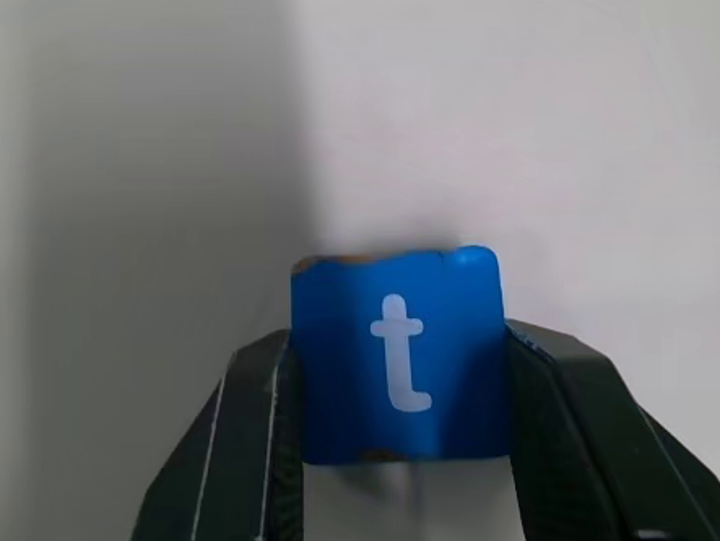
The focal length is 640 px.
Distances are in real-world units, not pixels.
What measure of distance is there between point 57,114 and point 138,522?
102 mm

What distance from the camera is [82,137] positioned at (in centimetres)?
13.0

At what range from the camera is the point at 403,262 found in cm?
9.6

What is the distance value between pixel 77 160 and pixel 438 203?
0.074 metres

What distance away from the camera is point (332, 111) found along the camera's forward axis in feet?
0.432

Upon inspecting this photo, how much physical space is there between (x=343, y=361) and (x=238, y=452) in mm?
30

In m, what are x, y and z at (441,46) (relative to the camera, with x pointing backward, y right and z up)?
(-0.136, 0.017, 0.046)

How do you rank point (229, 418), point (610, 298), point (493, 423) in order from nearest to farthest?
point (229, 418)
point (493, 423)
point (610, 298)

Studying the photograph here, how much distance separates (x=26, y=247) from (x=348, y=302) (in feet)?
0.231

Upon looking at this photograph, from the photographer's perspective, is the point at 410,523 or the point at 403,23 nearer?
the point at 410,523

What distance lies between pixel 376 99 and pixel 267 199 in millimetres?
30

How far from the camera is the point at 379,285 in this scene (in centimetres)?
9.5

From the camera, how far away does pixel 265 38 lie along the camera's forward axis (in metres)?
0.136

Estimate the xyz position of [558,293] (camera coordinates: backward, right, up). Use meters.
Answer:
(-0.119, 0.036, -0.004)

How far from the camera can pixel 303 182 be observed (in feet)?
0.418

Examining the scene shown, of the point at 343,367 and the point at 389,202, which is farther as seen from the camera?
the point at 389,202

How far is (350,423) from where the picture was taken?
0.298ft

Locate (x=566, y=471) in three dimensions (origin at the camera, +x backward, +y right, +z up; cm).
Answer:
(-6.8, 2.2, -2.1)

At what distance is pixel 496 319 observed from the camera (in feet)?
0.307

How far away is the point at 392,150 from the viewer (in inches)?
5.09

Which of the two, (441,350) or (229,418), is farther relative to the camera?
(441,350)

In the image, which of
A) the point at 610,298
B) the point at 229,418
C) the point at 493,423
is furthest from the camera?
the point at 610,298
